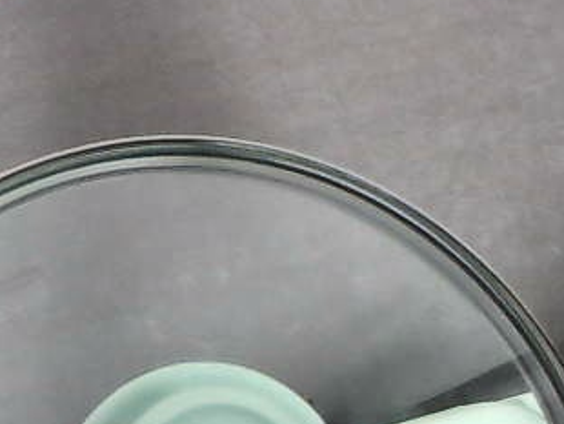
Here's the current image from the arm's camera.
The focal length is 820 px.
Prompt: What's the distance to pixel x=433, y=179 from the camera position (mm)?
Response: 457 mm.

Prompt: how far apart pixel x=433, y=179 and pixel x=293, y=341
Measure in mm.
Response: 124 mm.

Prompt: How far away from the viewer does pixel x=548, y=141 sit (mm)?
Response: 474 mm.

